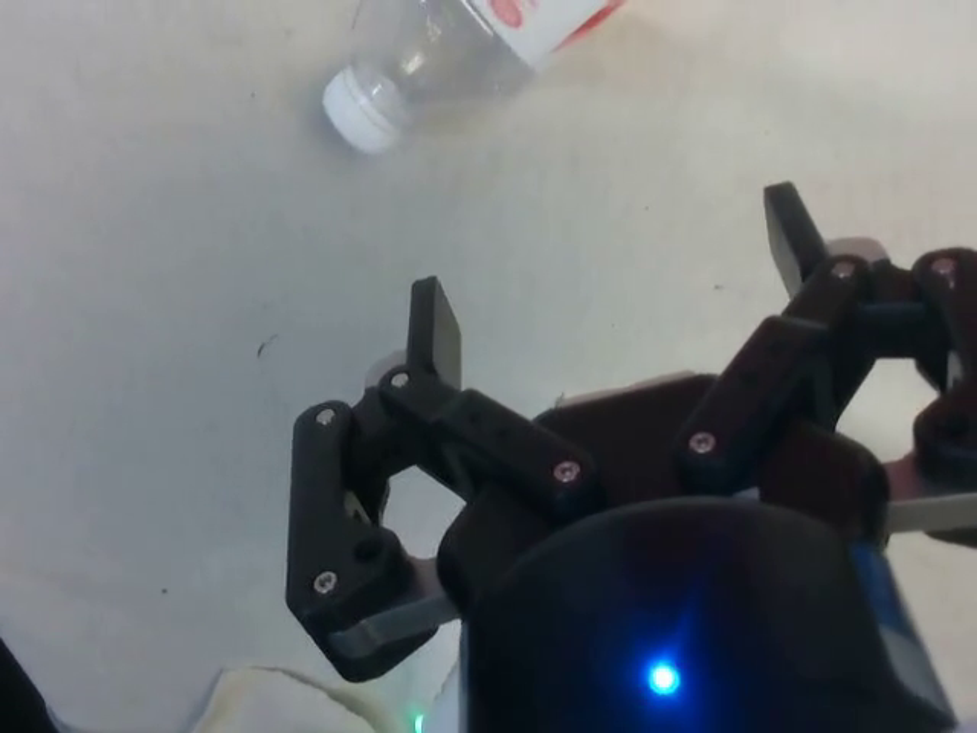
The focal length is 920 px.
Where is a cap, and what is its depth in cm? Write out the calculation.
Location: (361, 122)
Opposite edges: (330, 81), (383, 150)
Size in pixels = sqrt((383 - 330)^2 + (150 - 81)^2) = 87 px
Actual size ≈ 3.1 cm
Distance = focal length * actual size / size in pixels = 920 * 3.1 / 87 = 32.8 cm
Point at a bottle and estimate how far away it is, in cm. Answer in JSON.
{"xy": [425, 54], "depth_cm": 32.6}
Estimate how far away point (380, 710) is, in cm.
63.7
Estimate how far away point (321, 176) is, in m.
0.407
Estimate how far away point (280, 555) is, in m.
0.572
